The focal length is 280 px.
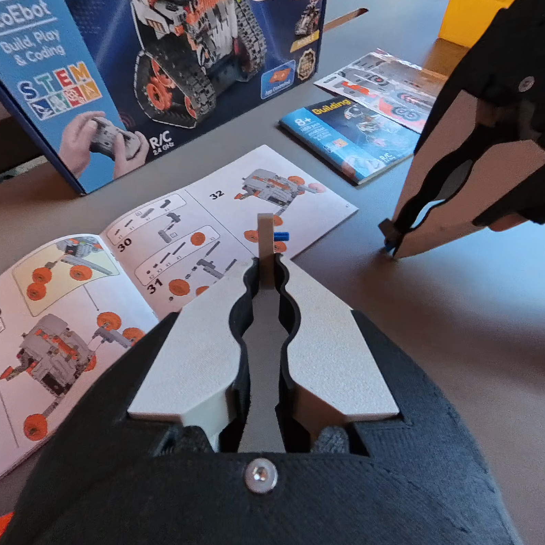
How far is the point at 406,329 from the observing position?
18.5 cm

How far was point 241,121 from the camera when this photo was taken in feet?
1.05

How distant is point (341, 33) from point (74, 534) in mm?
583

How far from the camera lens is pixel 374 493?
0.05 m

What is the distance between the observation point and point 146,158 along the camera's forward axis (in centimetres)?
27.6

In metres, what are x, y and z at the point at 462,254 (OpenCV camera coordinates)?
(0.148, -0.013, 0.218)

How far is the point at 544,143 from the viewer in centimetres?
12.7

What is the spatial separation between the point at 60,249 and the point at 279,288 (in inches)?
7.03

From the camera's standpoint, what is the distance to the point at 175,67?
0.800ft

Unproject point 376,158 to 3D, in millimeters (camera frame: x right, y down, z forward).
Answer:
(100, -108, 274)

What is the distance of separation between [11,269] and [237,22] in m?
0.28

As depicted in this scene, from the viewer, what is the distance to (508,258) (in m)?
0.21

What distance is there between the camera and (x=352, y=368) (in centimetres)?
7.4

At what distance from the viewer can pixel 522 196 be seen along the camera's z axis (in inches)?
5.27

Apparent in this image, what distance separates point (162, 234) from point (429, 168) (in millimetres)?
195

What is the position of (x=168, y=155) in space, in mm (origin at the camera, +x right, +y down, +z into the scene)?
(-108, -119, 288)

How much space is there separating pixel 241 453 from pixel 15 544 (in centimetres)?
3.9

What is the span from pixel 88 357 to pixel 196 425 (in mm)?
137
